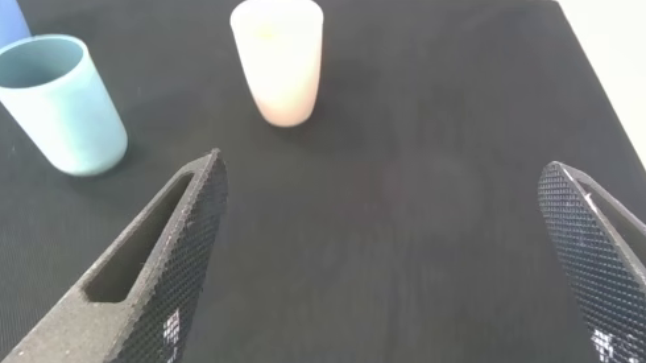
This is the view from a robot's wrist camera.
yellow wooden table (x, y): no yellow wooden table visible
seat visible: no
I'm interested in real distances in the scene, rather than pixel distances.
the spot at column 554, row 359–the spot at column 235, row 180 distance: 29.4 cm
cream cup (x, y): column 278, row 58
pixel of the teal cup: column 58, row 100
